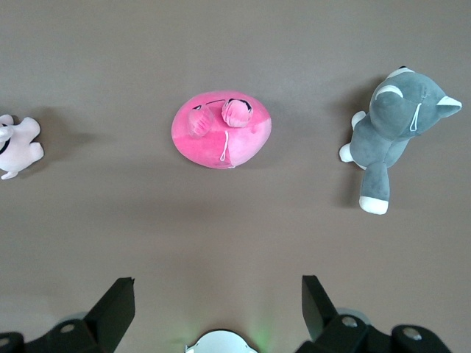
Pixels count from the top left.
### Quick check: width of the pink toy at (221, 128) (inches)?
~7.3 inches.

